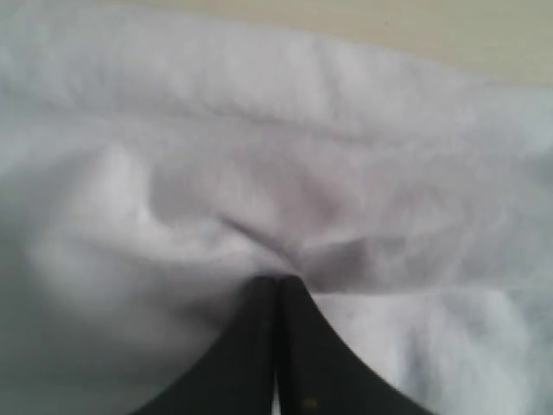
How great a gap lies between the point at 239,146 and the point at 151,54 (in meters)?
0.032

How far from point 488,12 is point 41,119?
12.6cm

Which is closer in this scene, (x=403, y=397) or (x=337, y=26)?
(x=403, y=397)

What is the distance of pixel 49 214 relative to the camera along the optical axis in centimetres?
10.5

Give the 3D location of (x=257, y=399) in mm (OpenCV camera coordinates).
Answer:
(-3, 31, 64)

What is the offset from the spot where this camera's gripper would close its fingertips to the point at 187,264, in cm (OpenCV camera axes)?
(-2.2, -1.3, -1.0)

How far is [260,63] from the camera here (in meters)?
0.116

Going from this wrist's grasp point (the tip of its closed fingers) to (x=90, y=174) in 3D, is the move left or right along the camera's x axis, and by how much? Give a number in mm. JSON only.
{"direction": "left", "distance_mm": 45}

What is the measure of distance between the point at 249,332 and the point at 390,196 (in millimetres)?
62

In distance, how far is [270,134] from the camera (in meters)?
0.120

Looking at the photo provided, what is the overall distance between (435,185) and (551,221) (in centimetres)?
3.9

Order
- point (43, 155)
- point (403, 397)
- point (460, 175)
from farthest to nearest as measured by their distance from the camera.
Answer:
point (460, 175)
point (43, 155)
point (403, 397)

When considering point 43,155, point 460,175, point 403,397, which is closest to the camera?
point 403,397

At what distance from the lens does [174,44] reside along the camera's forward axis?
0.111m

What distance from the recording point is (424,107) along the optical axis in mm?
124

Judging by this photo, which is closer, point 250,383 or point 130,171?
point 250,383

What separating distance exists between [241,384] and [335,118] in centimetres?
7.8

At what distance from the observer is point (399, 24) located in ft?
0.401

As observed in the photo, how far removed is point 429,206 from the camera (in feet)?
0.419

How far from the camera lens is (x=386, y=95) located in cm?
12.3

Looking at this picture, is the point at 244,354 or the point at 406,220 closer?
the point at 244,354

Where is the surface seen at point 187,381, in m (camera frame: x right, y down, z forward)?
(-0.014, 0.031, 0.069)

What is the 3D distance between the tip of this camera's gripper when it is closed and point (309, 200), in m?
0.031

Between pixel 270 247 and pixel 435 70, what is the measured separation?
0.233 feet

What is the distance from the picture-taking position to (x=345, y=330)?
0.124m

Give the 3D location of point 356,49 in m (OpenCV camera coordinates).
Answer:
(0.023, -0.040, 0.122)
